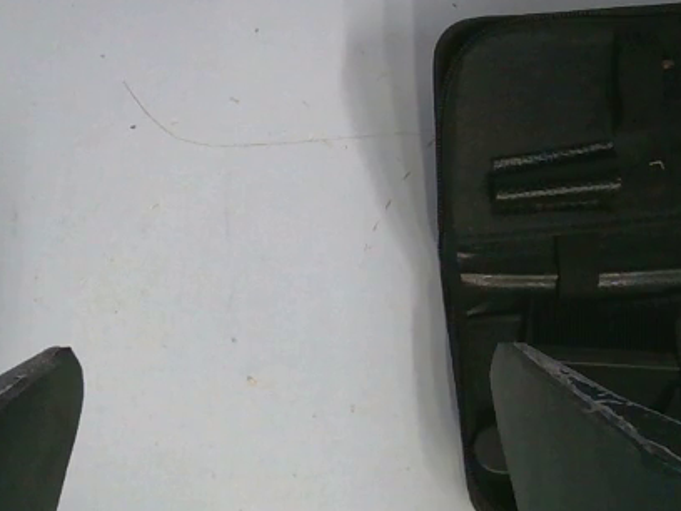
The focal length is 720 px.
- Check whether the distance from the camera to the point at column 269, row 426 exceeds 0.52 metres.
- Nope.
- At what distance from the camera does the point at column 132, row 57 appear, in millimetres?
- 315 millimetres.
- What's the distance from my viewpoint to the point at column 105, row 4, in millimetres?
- 317 millimetres.
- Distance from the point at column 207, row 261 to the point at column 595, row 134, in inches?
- 6.8 inches.
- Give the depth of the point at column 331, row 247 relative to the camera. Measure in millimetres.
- 316 millimetres.
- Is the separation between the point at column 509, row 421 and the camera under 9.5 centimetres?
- Nope.
